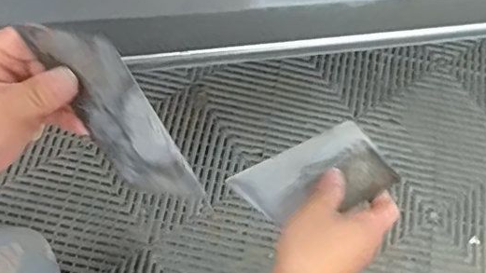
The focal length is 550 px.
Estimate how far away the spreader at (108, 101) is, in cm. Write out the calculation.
Edge pixels: (14, 27), (203, 196)
Real size ≈ 15.2 cm
Apparent size = √((203 - 14)² + (196 - 27)²) = 254 px
Depth = focal length · real size / apparent size = 550 · 15.2 / 254 = 32.9 cm
